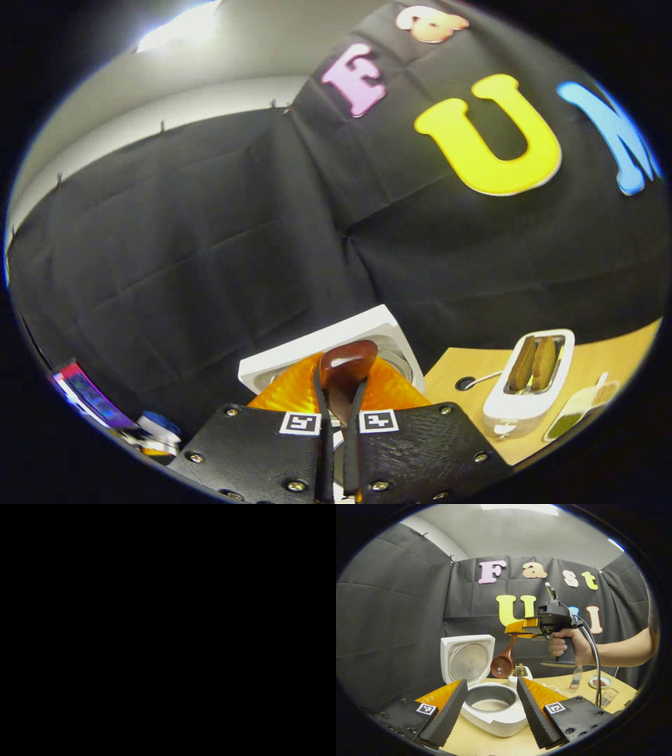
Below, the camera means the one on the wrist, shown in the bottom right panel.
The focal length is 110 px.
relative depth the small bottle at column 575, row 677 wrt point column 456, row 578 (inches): -17.1
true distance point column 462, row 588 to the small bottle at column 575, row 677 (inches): 48.1
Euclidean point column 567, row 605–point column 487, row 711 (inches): 41.7
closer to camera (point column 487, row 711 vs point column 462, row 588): point column 487, row 711
